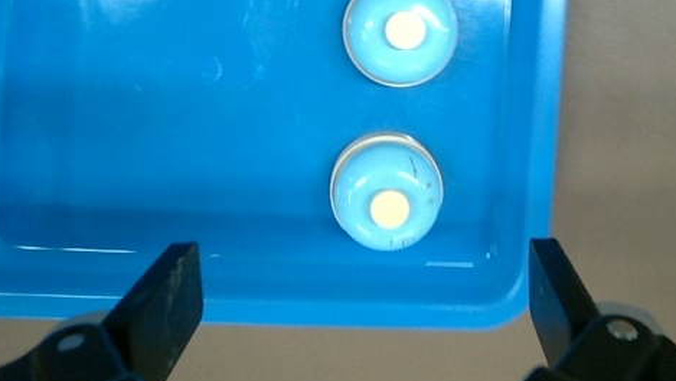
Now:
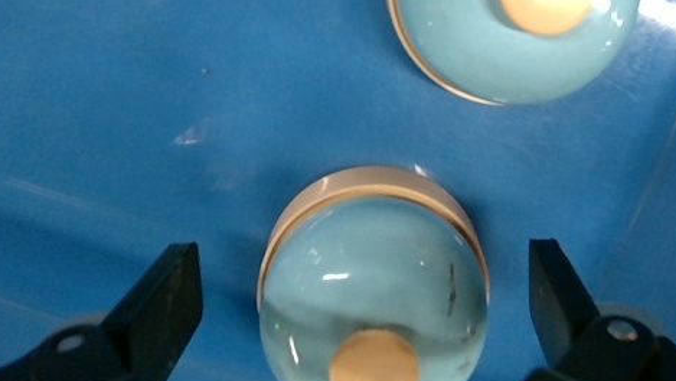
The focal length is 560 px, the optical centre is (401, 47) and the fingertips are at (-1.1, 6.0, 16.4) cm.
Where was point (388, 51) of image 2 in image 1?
[358, 77]
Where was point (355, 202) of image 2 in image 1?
[364, 148]
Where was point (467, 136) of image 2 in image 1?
[408, 105]
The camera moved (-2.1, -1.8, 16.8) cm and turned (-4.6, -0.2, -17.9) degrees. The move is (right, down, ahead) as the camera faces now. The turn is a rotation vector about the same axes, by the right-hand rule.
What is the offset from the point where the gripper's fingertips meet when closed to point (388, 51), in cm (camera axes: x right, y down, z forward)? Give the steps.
Match in image 1: (358, 77)
Lens distortion: small
With the camera's turn undone = (358, 77) rotated by (4.6, 0.2, 17.9) degrees = (360, 18)
Disparity in y = 18 - 51 = -33 px
Pixels from centre = 18 - 47 = -29 px
Depth = (focal length * move down - pixels from centre * move ahead) / disparity = (560 * (-1.8) - (-29) * 16.8) / (-33) = (-1008 - (-487.2)) / (-33) = -520.8 / (-33) = 15.8 cm
Right of the camera = (x - centre x) * depth / focal length = (388 - 401) * 15.8 / 560 = -0.4 cm
Down from the camera = (y - centre y) * depth / focal length = (51 - 47) * 15.8 / 560 = 0.1 cm
From the fingertips = (right, down, depth) - fingertips = (-0.4, 0.1, 15.8) - (-1.1, 6.0, 16.4) = (0.7, -5.9, -0.6) cm
Between the fingers? no
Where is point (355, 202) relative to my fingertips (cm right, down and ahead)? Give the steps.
Match in image 1: (364, 148)
Lens distortion: small
With the camera's turn undone = (364, 148) rotated by (4.6, 0.2, 17.9) degrees = (344, 87)
Disparity in y = 87 - 202 = -115 px
Pixels from centre = 87 - 47 = 40 px
Depth = (focal length * move down - pixels from centre * move ahead) / disparity = (560 * (-1.8) - 40 * 16.8) / (-115) = (-1008 - 672) / (-115) = -1680 / (-115) = 14.6 cm
Right of the camera = (x - centre x) * depth / focal length = (355 - 401) * 14.6 / 560 = -1.2 cm
Down from the camera = (y - centre y) * depth / focal length = (202 - 47) * 14.6 / 560 = 4.0 cm
From the fingertips = (right, down, depth) - fingertips = (-1.2, 4.0, 14.6) - (-1.1, 6.0, 16.4) = (-0.1, -2.0, -1.8) cm
Between the fingers? no
